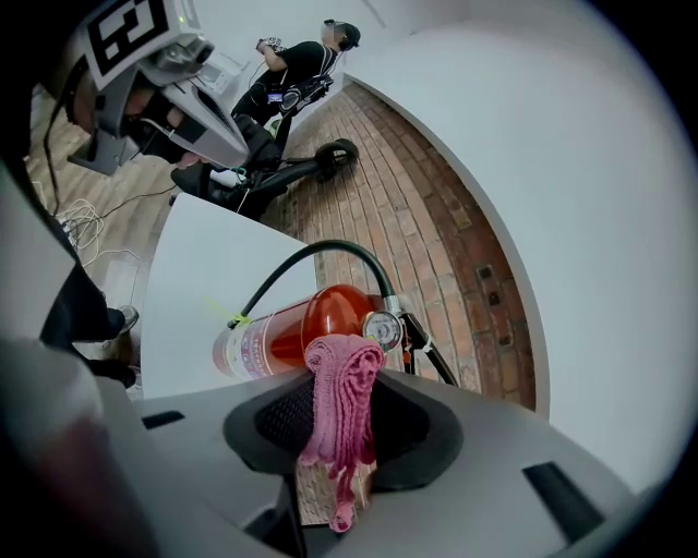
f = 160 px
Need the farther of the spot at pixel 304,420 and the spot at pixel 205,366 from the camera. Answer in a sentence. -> The spot at pixel 205,366 is farther.
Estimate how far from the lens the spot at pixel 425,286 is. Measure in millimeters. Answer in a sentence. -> It's about 487 millimetres away.
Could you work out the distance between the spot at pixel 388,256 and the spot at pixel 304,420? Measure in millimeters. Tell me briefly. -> About 563 millimetres.
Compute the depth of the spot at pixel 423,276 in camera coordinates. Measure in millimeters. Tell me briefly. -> Roughly 495 millimetres from the viewpoint.
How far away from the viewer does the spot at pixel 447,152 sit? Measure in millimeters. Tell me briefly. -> Maybe 381 millimetres.
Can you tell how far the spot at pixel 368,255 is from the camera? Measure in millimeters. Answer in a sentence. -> That's 179 millimetres.
